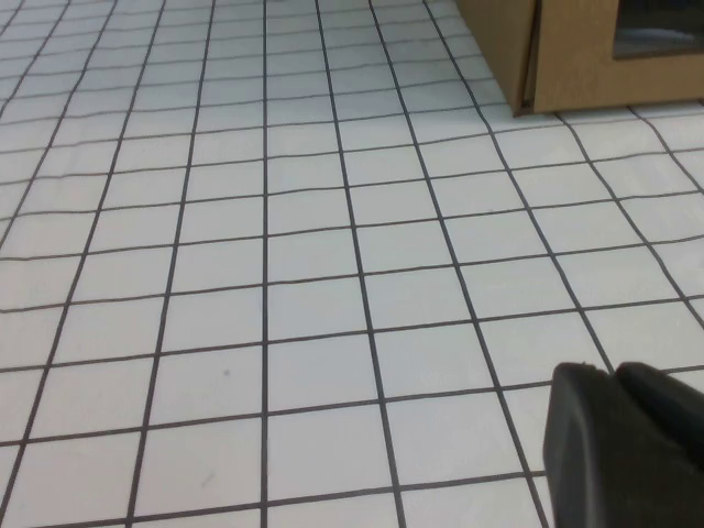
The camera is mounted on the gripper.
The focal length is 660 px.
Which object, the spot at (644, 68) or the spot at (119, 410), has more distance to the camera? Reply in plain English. As for the spot at (644, 68) and the spot at (119, 410), the farther away is the spot at (644, 68).
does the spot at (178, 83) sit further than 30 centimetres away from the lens yes
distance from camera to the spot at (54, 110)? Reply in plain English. The spot at (54, 110) is at a depth of 47.5 centimetres.
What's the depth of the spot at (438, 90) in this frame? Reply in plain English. The camera sees the spot at (438, 90) at a depth of 47.2 centimetres.
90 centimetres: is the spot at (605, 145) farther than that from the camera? no
